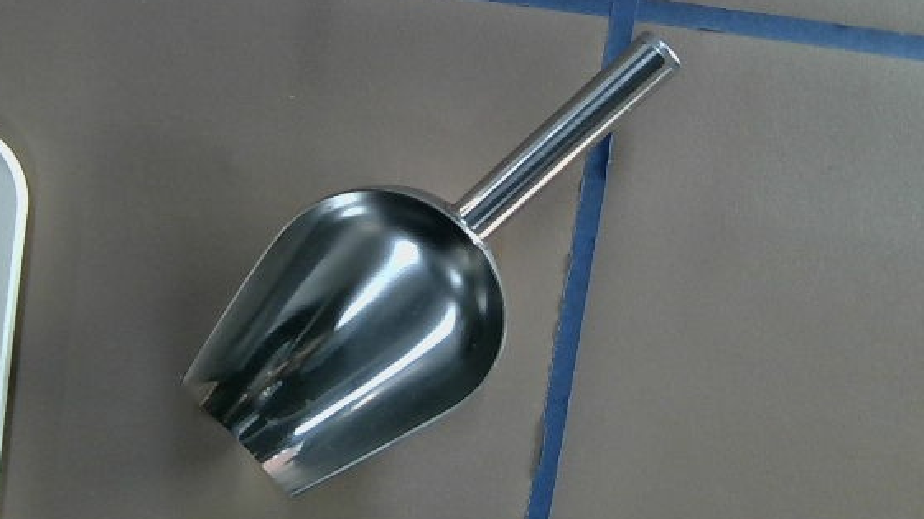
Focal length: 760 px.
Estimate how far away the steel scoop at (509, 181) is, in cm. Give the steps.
Real span: about 23.3 cm
Opposite edges: (243, 442), (656, 38)
Apparent span = sqrt((656 - 243)^2 + (442 - 38)^2) = 578 px
Depth = focal length * real span / apparent span = 760 * 23.3 / 578 = 30.6 cm
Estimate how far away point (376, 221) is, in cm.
29.6
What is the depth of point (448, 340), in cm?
30.4
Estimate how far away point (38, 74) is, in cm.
33.6
